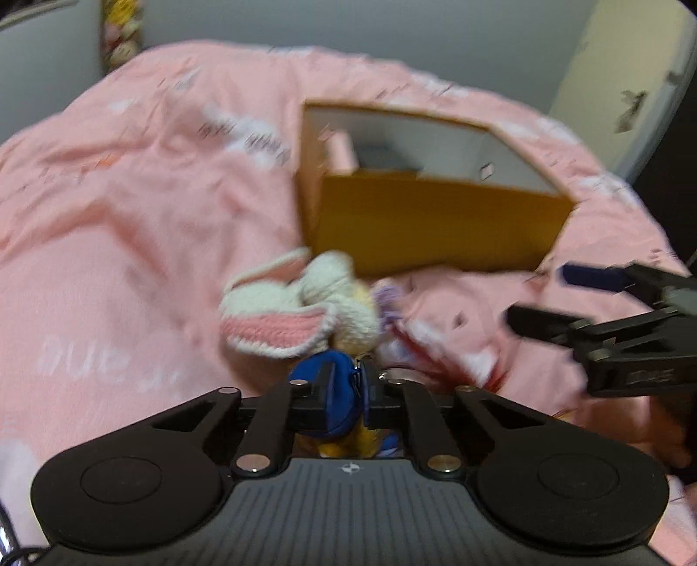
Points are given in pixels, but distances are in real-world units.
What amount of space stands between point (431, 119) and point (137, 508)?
19.33 inches

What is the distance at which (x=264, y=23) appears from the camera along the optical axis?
139.5 cm

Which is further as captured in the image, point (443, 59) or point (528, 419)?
point (443, 59)

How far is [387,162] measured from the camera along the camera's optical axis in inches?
15.45

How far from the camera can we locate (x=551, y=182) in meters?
0.331

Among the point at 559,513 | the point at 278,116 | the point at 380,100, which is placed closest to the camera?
the point at 559,513

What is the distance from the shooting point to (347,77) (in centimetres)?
52.1

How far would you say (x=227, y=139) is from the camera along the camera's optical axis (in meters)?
0.383

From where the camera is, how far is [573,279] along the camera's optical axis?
0.620ft

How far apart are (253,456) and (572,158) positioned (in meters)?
1.024

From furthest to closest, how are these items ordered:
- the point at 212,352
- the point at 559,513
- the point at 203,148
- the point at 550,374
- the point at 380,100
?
the point at 380,100
the point at 203,148
the point at 550,374
the point at 212,352
the point at 559,513

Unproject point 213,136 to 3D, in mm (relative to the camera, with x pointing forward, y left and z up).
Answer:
(379, 185, 211)

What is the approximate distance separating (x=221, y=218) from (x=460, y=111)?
62.0cm

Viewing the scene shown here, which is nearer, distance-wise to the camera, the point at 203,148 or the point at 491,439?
the point at 491,439

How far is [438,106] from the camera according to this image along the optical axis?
0.596 m

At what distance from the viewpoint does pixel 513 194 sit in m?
0.274

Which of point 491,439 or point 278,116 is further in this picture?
point 278,116

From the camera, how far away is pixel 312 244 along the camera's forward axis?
28.3 centimetres

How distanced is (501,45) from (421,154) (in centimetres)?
214.2

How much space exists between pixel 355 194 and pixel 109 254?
18.5 centimetres

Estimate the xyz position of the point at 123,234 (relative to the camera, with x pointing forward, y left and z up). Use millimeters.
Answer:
(192, 165, 41)

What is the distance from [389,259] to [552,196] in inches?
7.47

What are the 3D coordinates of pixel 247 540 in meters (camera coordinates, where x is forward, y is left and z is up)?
(0.040, 0.017, -0.041)
